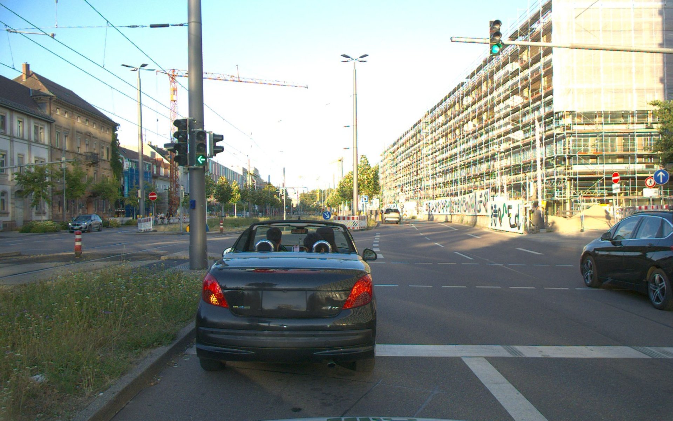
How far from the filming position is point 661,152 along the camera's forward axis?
2402 centimetres

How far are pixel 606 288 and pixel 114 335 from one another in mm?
9286

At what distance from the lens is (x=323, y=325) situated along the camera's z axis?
4.90 meters

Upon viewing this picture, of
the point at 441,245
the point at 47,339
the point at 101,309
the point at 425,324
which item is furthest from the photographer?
the point at 441,245

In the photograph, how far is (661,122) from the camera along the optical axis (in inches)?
961

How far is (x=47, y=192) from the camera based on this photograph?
5679cm

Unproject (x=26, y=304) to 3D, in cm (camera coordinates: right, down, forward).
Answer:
(-387, 113, 694)

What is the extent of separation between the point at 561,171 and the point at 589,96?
728cm

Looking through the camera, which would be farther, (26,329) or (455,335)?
(455,335)

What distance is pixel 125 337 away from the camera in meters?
5.94

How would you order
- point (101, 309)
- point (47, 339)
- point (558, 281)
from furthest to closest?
point (558, 281)
point (101, 309)
point (47, 339)

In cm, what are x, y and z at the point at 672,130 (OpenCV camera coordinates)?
(1327, -293, 2273)

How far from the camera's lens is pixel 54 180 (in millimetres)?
67120

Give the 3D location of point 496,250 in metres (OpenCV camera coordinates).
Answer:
(6.06, 1.62, 22.24)

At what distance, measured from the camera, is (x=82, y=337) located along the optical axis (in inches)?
211

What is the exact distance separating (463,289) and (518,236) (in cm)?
2375

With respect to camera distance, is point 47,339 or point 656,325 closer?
point 47,339

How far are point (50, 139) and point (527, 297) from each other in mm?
68290

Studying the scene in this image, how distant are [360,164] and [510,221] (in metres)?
13.8

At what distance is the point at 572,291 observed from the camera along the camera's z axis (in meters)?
11.2

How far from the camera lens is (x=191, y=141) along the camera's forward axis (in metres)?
13.9

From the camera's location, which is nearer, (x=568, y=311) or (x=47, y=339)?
(x=47, y=339)

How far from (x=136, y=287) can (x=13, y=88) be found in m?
66.5
